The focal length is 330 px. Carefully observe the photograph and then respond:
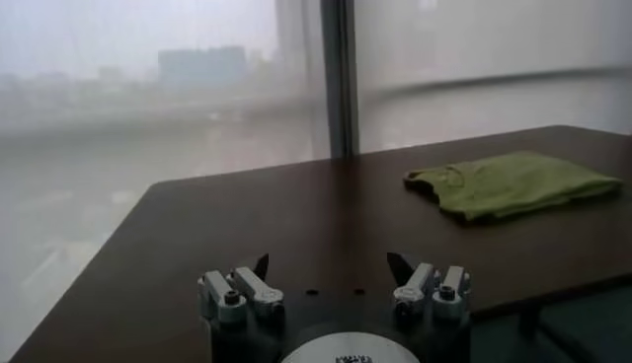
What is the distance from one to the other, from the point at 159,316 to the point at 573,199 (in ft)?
2.027

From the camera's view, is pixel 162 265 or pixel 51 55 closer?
pixel 162 265

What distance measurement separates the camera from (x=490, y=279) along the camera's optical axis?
361mm

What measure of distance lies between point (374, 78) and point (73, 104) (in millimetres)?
826

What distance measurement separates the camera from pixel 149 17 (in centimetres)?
80.0

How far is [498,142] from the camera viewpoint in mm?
843

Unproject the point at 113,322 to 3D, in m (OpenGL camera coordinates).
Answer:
(-0.218, -0.149, -0.343)

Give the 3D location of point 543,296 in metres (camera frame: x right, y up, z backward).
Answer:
(0.236, -0.119, -0.336)

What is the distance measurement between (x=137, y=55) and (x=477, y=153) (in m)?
0.878

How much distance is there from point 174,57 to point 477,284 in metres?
0.853

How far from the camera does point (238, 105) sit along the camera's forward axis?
926 mm

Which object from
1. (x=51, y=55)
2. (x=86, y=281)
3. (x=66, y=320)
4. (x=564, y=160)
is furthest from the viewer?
(x=51, y=55)

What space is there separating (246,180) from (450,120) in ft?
2.420

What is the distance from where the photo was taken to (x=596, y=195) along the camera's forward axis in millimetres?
525

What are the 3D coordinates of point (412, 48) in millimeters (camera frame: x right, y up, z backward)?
(292, 411, -994)

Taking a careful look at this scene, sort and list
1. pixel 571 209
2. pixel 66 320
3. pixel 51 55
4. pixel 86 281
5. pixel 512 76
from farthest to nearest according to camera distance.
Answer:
pixel 512 76
pixel 51 55
pixel 571 209
pixel 86 281
pixel 66 320

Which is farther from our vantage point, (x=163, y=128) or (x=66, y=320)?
(x=163, y=128)

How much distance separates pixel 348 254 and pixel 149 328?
0.240 metres

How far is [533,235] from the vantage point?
1.432 feet

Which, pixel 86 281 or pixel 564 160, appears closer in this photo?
pixel 86 281

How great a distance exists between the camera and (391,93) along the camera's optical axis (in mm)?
1026

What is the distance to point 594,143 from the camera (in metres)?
0.769

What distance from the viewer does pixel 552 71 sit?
1.114 metres
